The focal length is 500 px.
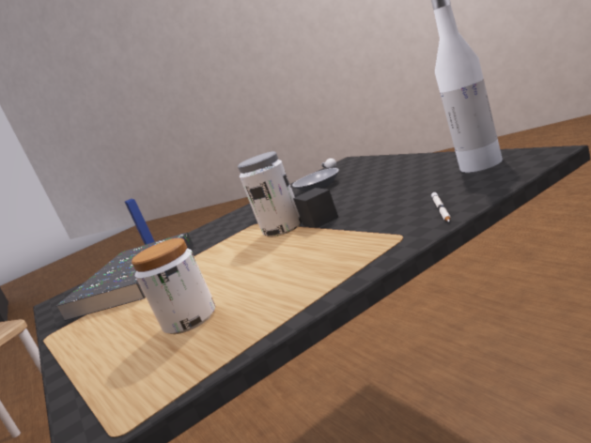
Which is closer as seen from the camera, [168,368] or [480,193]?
[168,368]

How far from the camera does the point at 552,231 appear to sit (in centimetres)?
190.7

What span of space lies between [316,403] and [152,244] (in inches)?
27.89

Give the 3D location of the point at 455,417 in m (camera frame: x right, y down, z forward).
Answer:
(0.391, 0.480, 1.201)

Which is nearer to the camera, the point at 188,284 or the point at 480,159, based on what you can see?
the point at 188,284

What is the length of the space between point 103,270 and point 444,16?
0.79 metres

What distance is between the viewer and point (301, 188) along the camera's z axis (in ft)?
3.74

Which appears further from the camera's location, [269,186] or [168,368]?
[269,186]

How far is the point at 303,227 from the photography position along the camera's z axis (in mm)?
917

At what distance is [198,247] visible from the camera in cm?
105.2

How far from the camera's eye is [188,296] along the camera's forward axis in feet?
2.14

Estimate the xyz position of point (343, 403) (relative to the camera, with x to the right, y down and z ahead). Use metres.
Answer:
(0.136, 0.514, 1.402)

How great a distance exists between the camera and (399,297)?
184.5 cm

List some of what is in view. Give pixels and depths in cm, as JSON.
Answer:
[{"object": "block", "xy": [316, 207], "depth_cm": 88.0}, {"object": "bowl", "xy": [316, 178], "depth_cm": 121.9}, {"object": "jar", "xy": [174, 286], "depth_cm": 64.3}]

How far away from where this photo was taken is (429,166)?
101.4 cm

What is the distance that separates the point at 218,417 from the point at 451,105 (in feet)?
3.89

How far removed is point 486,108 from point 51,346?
814 mm

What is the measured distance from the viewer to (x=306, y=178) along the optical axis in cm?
122.0
